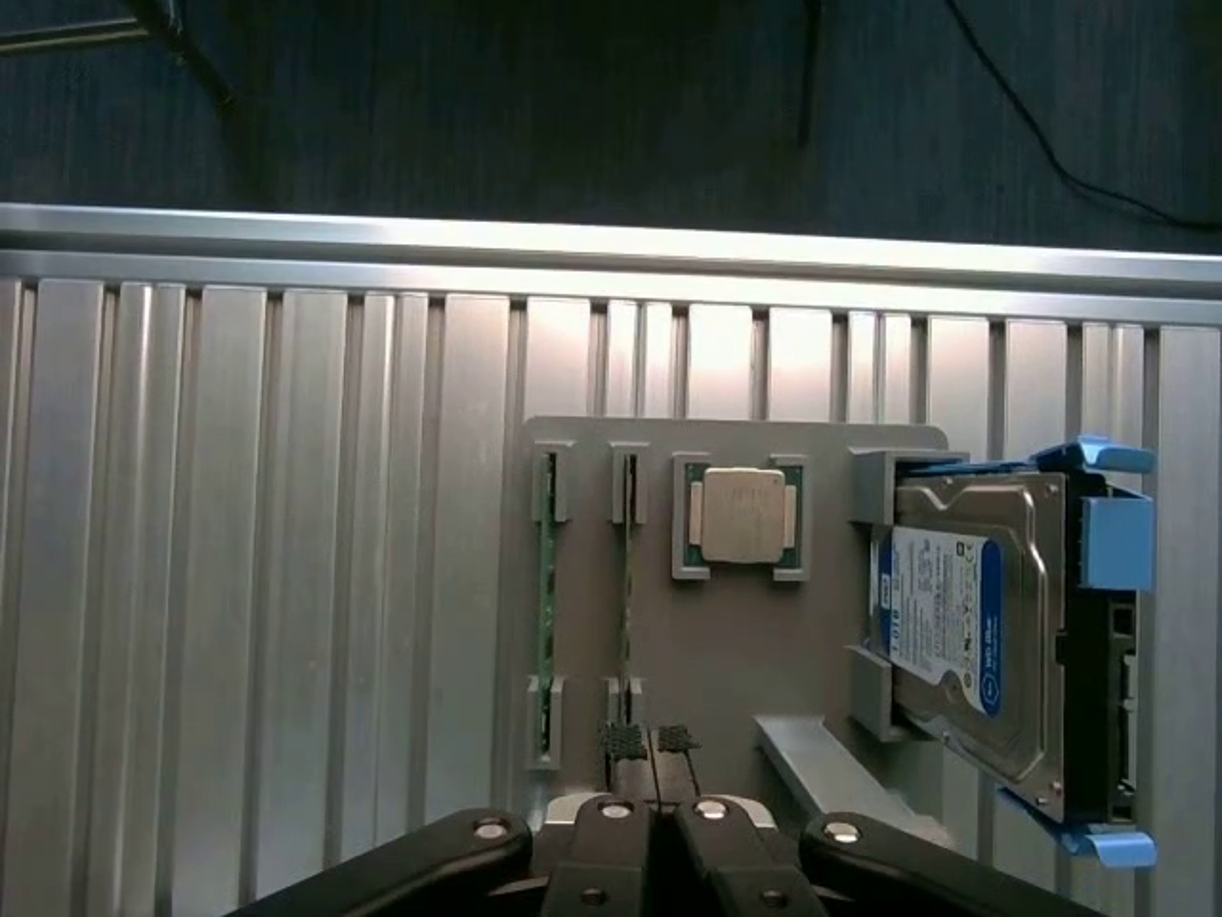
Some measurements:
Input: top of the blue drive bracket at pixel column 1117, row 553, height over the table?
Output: The top of the blue drive bracket at pixel column 1117, row 553 is 16.2 cm above the table.
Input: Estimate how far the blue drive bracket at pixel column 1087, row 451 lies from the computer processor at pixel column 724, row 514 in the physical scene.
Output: The estimated distance from the blue drive bracket at pixel column 1087, row 451 to the computer processor at pixel column 724, row 514 is 16.0 cm.
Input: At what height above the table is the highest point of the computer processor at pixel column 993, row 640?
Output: The top of the computer processor at pixel column 993, row 640 is 15.7 cm above the table.
